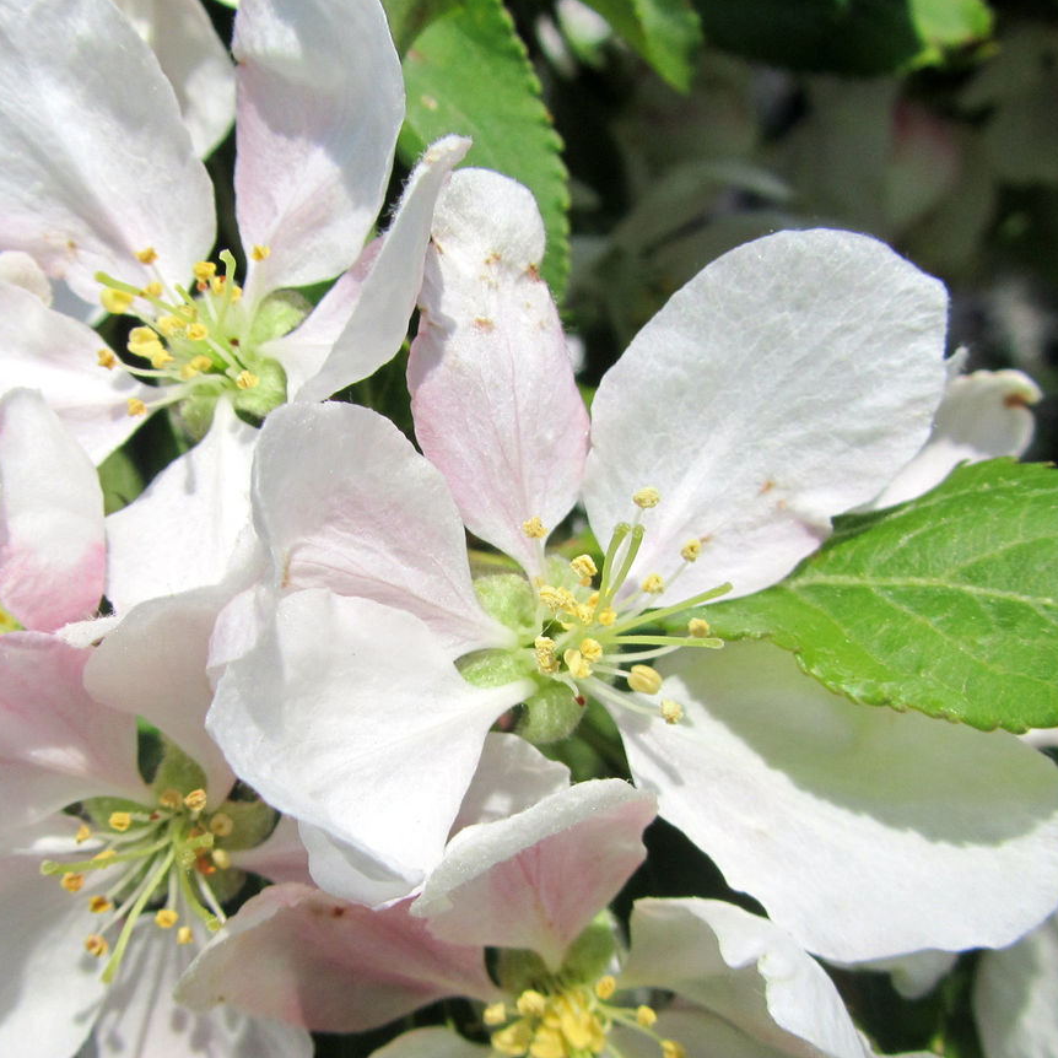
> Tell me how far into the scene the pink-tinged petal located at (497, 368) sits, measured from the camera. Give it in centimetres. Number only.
10.3
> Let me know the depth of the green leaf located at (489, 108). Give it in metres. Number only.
0.117
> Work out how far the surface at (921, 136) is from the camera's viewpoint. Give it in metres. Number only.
0.170
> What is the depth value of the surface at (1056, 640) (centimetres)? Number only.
9.8
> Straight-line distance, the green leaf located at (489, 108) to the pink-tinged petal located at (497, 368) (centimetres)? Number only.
2.2
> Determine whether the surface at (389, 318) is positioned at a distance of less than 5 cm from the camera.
No
